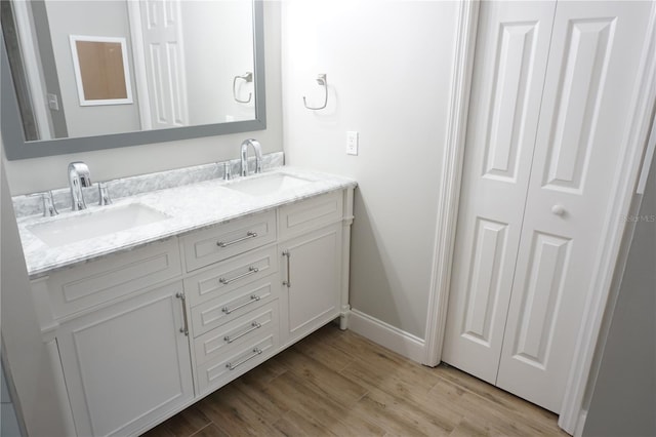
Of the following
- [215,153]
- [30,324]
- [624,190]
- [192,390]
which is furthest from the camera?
[215,153]

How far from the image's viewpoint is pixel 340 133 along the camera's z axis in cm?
240

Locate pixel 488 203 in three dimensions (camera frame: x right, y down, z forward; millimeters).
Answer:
(716, -66, 1995)

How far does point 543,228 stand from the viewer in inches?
73.1

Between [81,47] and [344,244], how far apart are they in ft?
5.04

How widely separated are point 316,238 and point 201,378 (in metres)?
0.85

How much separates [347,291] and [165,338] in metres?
1.16

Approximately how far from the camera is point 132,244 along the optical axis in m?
1.49

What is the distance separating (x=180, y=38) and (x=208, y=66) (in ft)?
0.65

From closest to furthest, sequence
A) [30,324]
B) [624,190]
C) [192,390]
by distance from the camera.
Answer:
[30,324] → [624,190] → [192,390]

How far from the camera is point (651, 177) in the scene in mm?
658

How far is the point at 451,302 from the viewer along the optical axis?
7.30ft

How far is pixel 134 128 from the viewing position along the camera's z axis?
6.59ft

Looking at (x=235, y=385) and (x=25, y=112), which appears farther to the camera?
(x=235, y=385)

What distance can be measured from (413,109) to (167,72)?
1167 mm

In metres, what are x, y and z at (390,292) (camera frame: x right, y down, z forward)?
(0.33, 0.40, 2.41)

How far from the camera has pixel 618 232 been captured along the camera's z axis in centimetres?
161

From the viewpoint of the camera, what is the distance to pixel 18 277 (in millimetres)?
1132

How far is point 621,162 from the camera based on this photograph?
1572mm

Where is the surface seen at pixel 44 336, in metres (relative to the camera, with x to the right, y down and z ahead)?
(-0.86, 0.36, 1.36)

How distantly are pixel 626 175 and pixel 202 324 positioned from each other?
1.68m

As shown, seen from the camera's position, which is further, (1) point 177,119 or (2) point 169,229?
(1) point 177,119
